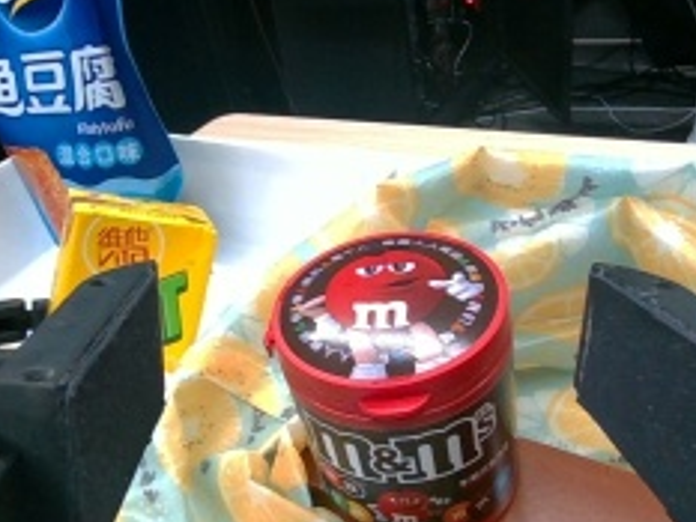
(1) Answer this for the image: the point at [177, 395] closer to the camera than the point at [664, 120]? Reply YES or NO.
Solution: YES
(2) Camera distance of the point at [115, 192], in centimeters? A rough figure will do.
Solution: 39 cm
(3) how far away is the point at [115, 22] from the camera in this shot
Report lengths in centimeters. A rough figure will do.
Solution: 33 cm
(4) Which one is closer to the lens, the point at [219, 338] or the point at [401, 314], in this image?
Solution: the point at [401, 314]
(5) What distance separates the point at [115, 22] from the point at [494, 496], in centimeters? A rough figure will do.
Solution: 29 cm
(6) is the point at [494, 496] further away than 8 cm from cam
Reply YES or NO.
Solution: YES
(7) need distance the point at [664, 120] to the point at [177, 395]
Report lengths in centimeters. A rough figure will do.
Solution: 190 cm
